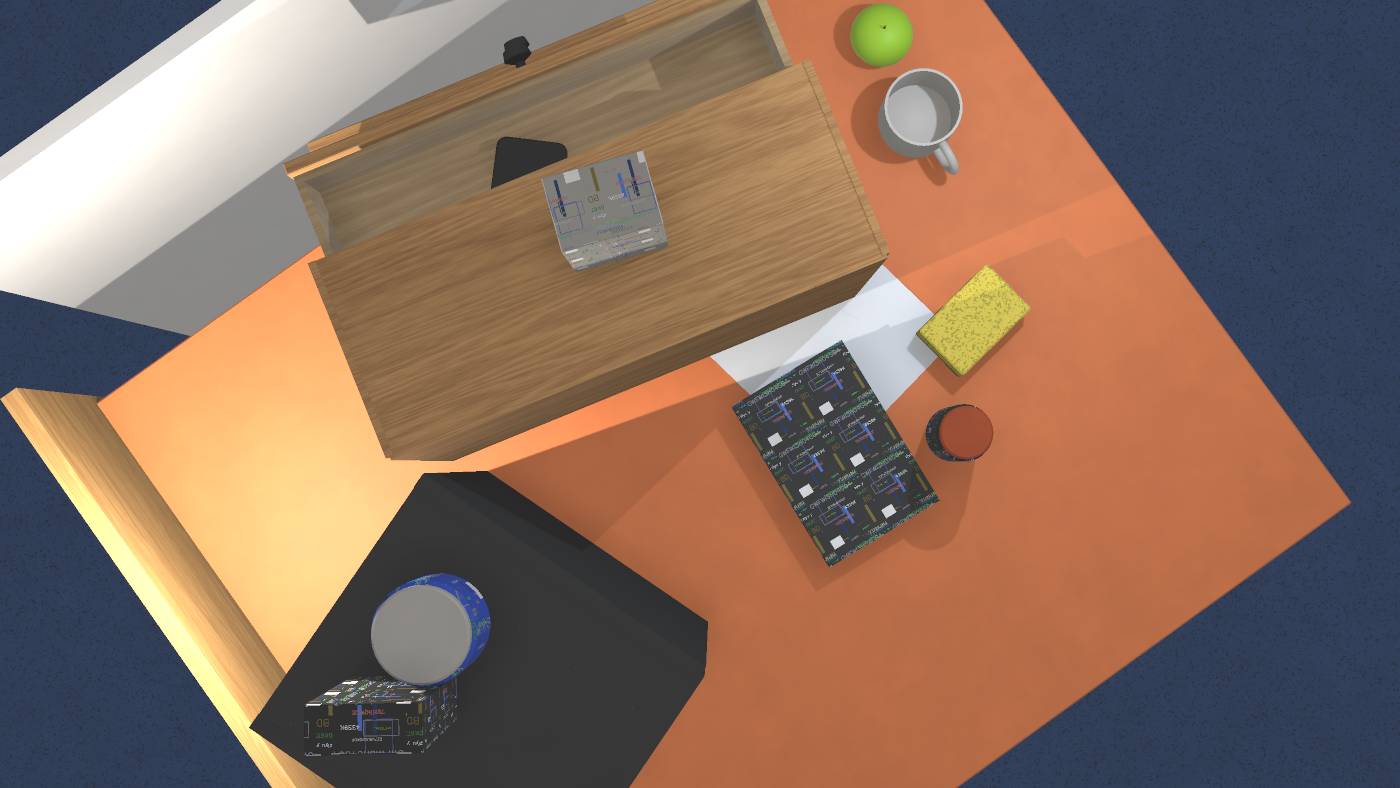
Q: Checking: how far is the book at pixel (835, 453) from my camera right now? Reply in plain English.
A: The distance between the camera and the book at pixel (835, 453) comes out to 2.00 m.
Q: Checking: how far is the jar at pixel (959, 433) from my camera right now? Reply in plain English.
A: The distance between the camera and the jar at pixel (959, 433) comes out to 1.91 m.
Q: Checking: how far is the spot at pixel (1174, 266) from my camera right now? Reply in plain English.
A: The distance between the camera and the spot at pixel (1174, 266) comes out to 2.04 m.
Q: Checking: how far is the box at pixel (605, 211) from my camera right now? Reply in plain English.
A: The distance between the camera and the box at pixel (605, 211) comes out to 1.49 m.
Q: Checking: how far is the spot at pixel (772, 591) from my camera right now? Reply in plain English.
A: The distance between the camera and the spot at pixel (772, 591) comes out to 2.03 m.
